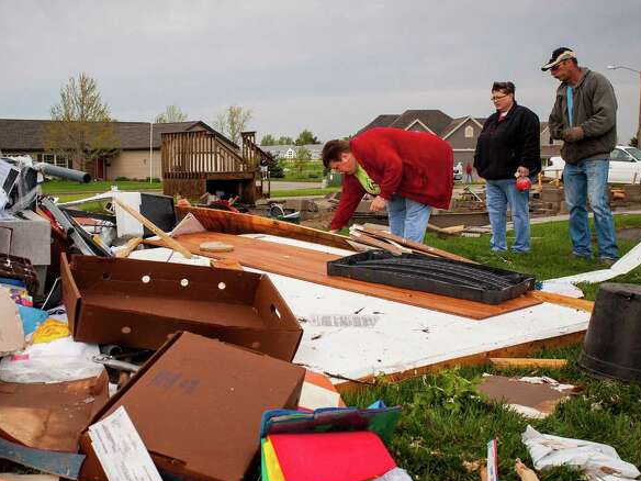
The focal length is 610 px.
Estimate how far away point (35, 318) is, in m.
3.078
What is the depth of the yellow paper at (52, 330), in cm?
284.6
